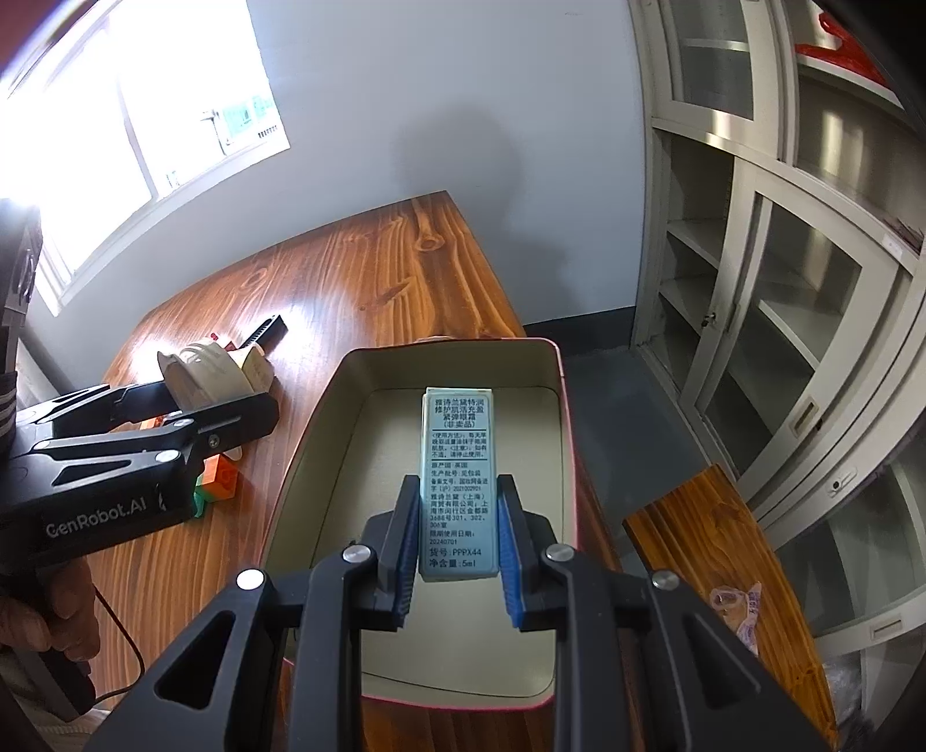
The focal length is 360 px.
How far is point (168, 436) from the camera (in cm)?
8.4
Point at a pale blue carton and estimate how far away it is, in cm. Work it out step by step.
Position in the image: (459, 486)
Opposite edges: (419, 485), (496, 485)
Span in the image = 496 − 419 = 77 px
Physical span ≈ 2.4 cm
Depth = focal length × physical span ÷ span in the image = 360 × 2.4 ÷ 77 = 11.2 cm
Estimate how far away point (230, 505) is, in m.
0.278
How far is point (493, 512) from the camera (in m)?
0.105
